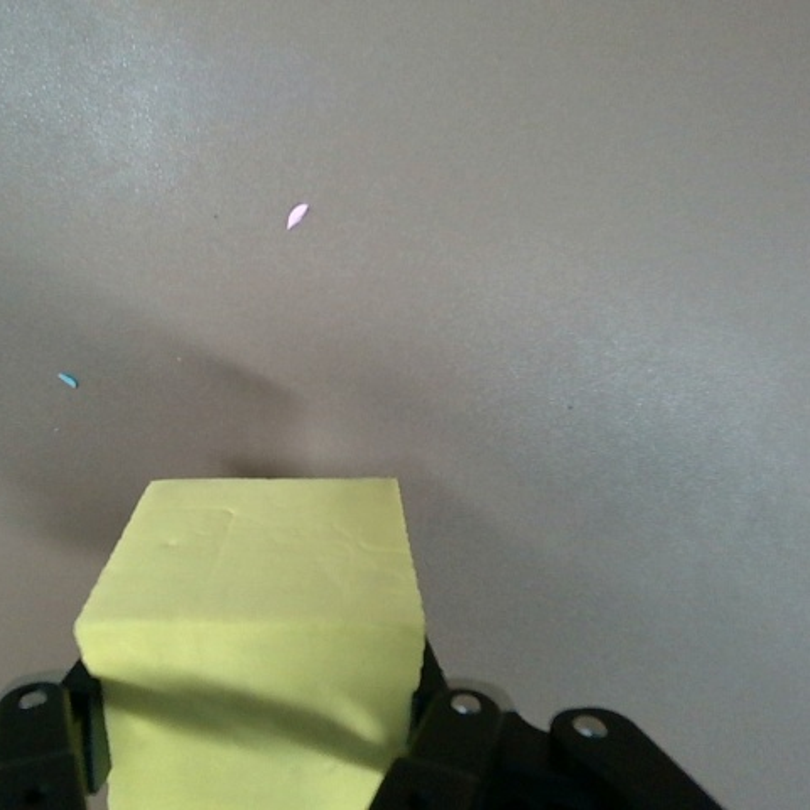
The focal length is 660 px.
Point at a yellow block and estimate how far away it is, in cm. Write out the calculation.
Position in the image: (248, 628)
Opposite edges: (80, 644), (422, 644)
Apparent size = 422 - 80 = 342 px
True size ≈ 6.2 cm
Distance = focal length × true size / apparent size = 660 × 6.2 / 342 = 12.0 cm
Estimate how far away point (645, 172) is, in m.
0.201
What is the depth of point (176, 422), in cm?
22.0
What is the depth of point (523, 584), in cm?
23.7
